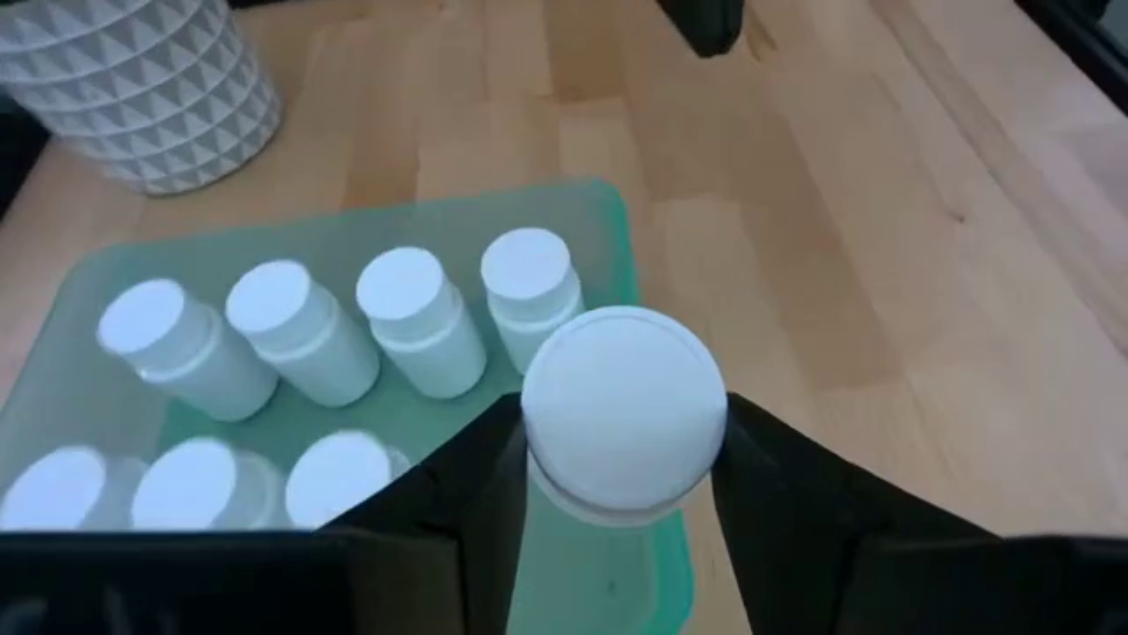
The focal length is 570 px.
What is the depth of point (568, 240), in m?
0.274
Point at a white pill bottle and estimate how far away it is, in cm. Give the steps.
Location: (621, 420)
Edges: (623, 306), (623, 528)
Apparent span = 528 − 306 = 222 px
Physical span ≈ 3.8 cm
Distance = focal length × physical span ÷ apparent span = 570 × 3.8 ÷ 222 = 9.8 cm
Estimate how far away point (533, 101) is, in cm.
38.5
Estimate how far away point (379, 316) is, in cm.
21.9
